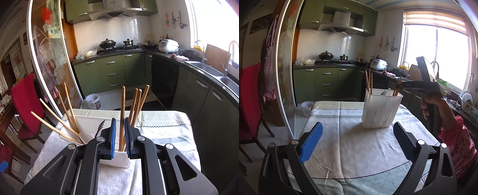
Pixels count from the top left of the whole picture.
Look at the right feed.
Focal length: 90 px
Query: Could you check which is nearer to the camera, the spot at pixel (331,137) or the spot at pixel (333,53)?
Result: The spot at pixel (331,137)
Query: What's the camera depth reading for the spot at pixel (384,156)? Roughly is fine.
Result: 10 inches
Query: I want the depth gap: how far behind the white slotted plastic caddy seen at (381,110) is the spot at pixel (350,67)? Roughly is fine.
Result: 58 inches
Query: Measure how far the white slotted plastic caddy seen at (381,110) and the spot at pixel (347,90) are from each other. Roughly is fine.
Result: 68 inches
